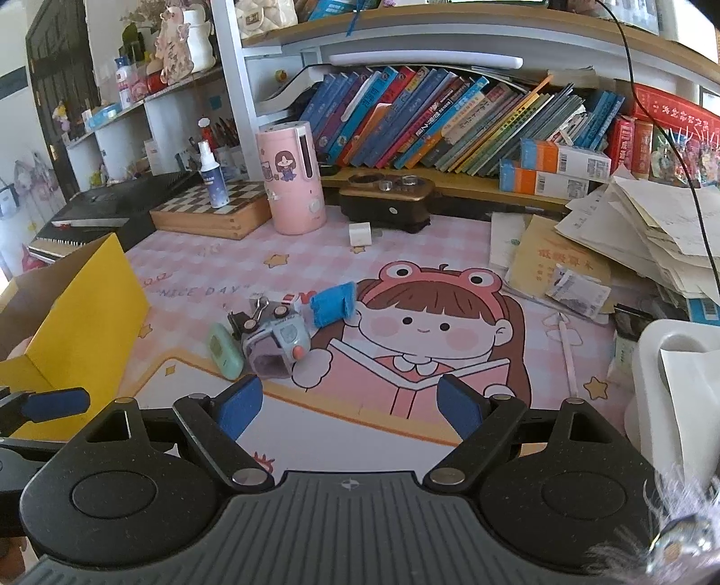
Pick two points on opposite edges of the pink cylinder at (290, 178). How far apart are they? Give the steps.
Physical size ≈ 8.0 cm
Opposite edges: (264, 183), (319, 174)
Size in the image = √((319 − 264)² + (183 − 174)²) = 56 px
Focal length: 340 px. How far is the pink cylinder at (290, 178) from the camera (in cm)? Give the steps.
Depth = focal length × physical size / size in the image = 340 × 8.0 / 56 = 48.6 cm
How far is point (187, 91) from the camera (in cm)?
78.9
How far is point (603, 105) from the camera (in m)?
0.344
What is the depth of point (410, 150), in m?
0.545
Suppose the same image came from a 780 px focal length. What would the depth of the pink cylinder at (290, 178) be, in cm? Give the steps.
Depth = focal length × physical size / size in the image = 780 × 8.0 / 56 = 111.4 cm
